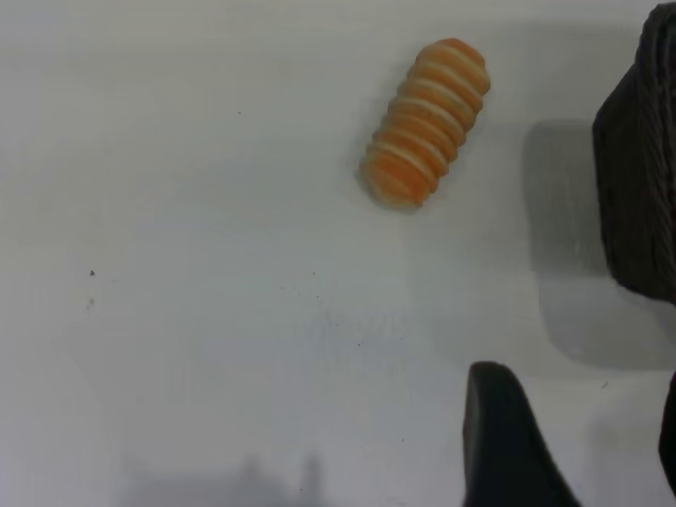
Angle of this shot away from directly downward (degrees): 19
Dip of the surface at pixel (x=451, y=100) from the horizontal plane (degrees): 12
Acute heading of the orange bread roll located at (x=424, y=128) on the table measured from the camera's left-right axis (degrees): 61
